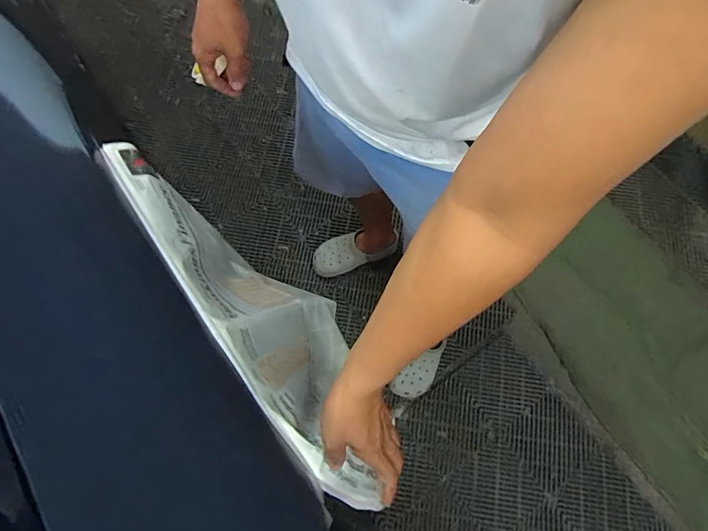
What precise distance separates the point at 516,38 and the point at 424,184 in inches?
12.80

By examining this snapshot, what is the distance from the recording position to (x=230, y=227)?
145.3 cm

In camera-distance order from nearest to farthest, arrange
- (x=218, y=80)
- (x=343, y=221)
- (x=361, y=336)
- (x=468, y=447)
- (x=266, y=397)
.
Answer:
(x=361, y=336) → (x=266, y=397) → (x=218, y=80) → (x=468, y=447) → (x=343, y=221)

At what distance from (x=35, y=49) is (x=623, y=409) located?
63.42 inches

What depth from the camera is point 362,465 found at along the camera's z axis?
57.1 centimetres

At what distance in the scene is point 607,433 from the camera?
4.007 feet

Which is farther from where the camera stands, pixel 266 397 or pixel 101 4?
pixel 101 4

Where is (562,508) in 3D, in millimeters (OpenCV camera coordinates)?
(571, 664, 1148)

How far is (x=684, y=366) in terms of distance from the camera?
4.396 ft

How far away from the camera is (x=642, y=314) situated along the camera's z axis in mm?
1395

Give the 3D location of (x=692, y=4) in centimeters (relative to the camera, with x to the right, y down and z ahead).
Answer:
(13.2, -10.2, 16.4)

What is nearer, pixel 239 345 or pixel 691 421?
pixel 239 345

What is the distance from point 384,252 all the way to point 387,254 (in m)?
0.014

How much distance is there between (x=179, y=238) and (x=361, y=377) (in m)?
0.323

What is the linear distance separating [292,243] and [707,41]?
4.277 ft

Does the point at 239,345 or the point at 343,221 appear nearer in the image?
the point at 239,345

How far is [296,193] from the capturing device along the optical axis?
4.926ft

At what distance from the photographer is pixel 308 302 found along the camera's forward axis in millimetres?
784

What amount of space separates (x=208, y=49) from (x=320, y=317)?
0.496 meters

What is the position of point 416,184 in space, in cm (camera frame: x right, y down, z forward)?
(8.9, -11.5, 59.7)

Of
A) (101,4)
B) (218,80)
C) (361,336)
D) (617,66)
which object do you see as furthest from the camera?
(101,4)

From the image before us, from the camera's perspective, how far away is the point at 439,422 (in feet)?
4.042

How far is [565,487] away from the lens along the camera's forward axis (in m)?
1.168
